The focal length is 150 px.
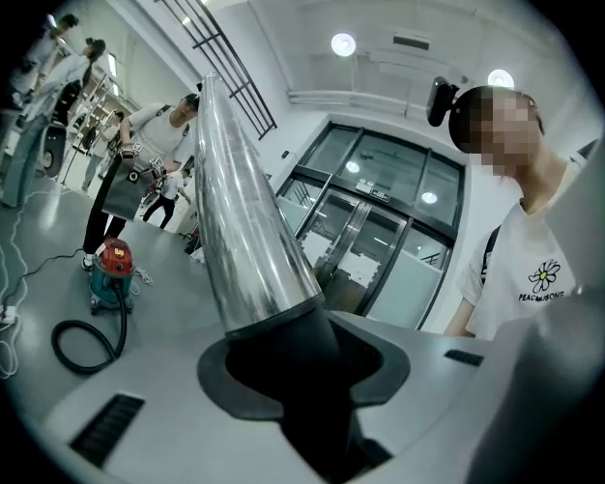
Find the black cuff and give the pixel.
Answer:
(282, 359)

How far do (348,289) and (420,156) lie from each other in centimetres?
339.1

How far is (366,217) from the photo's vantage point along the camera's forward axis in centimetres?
248.9

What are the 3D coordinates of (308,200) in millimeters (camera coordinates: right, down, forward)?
(132, -878, 3011)

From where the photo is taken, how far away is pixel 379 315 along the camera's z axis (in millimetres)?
2089

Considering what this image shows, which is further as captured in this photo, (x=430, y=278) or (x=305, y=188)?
(x=305, y=188)

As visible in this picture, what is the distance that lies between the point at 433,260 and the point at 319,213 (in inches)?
88.30

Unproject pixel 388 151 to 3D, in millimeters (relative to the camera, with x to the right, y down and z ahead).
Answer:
(2026, -2128, 2810)

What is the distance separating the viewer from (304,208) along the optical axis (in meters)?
2.928

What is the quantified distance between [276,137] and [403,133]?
309.1 cm

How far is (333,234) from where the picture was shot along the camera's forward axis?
101.89 inches

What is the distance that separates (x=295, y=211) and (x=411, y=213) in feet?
7.248

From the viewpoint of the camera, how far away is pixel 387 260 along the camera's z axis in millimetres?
2228

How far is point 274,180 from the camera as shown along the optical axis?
2920 millimetres

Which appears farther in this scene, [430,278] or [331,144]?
[331,144]

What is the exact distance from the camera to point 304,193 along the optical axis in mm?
3081

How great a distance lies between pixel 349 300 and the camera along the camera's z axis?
2.250m
